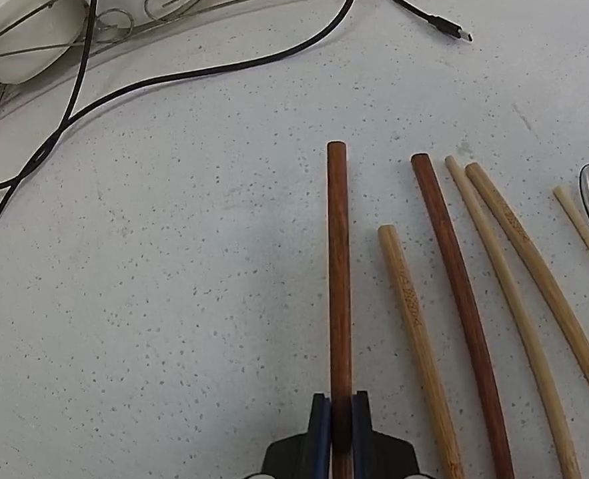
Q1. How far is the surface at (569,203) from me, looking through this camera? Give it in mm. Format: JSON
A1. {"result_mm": 155}

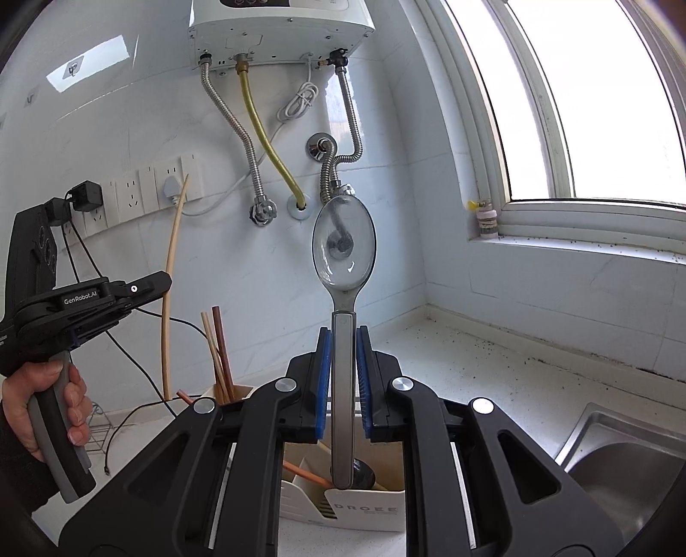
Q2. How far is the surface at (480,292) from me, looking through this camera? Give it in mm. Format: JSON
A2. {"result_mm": 505}

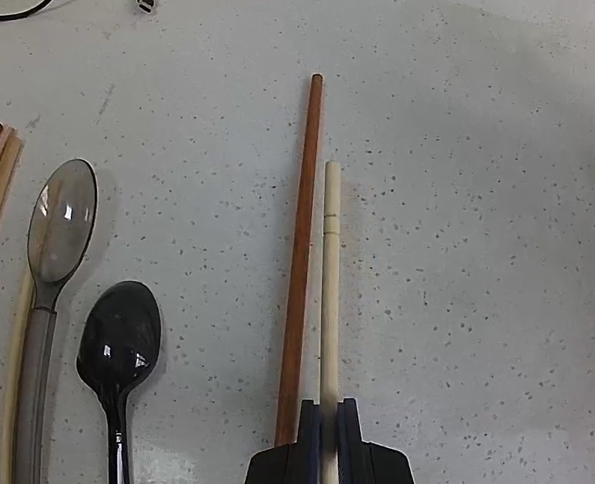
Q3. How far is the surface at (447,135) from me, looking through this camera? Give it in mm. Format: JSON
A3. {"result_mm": 175}

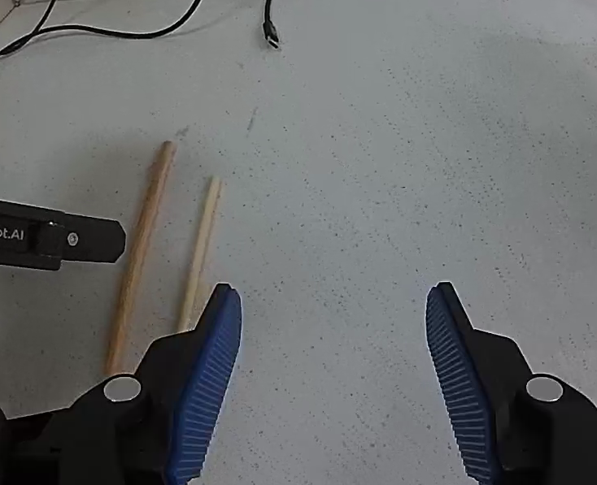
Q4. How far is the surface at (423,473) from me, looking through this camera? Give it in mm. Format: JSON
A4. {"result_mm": 175}

